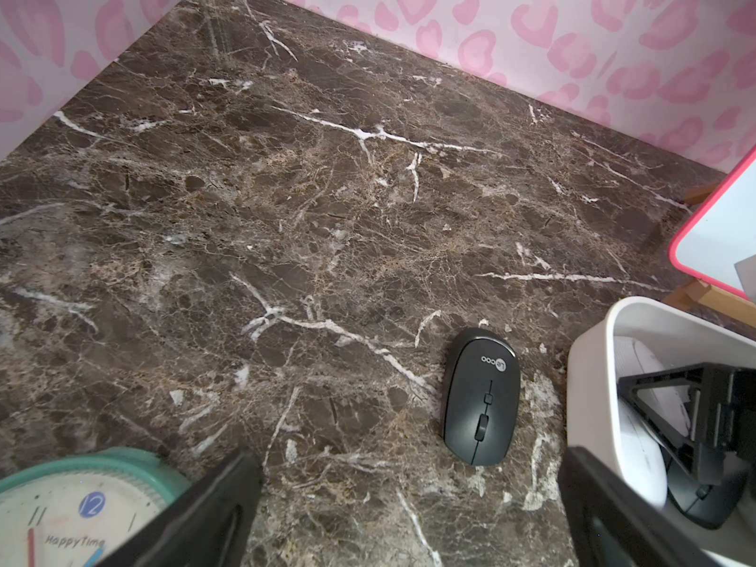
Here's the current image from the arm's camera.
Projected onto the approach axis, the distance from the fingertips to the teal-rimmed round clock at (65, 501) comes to 3.0 cm.
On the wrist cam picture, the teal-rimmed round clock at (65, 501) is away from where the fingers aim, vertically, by 7.0 cm down.
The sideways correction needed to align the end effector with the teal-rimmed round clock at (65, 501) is 16.7 cm left.
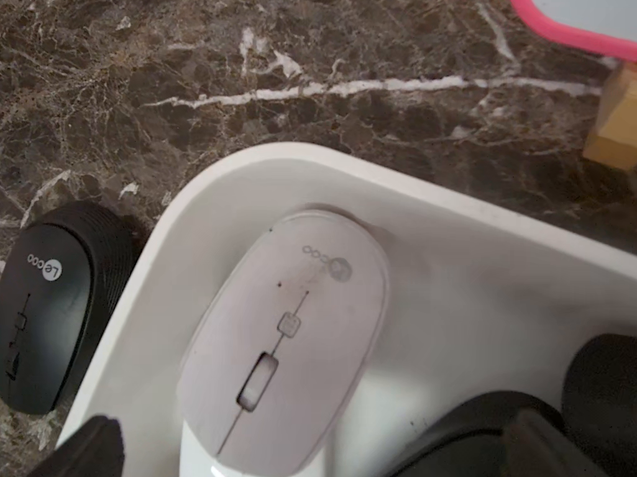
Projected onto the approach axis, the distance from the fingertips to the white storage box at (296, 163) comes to 7.2 cm.
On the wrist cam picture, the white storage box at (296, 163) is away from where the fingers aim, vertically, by 3.5 cm up.
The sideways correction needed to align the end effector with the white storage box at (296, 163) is 0.4 cm left.
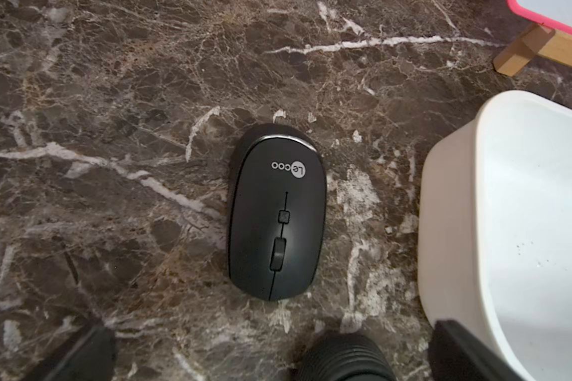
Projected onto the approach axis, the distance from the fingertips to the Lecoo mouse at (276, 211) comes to 8.8 cm.
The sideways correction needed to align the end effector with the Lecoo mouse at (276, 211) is 0.2 cm right.
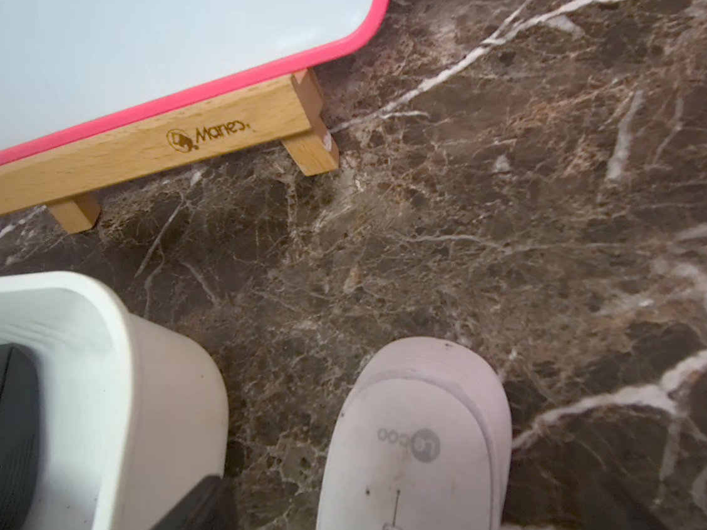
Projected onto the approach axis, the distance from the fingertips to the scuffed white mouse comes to 2.3 cm.
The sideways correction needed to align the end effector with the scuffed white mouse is 0.4 cm right.
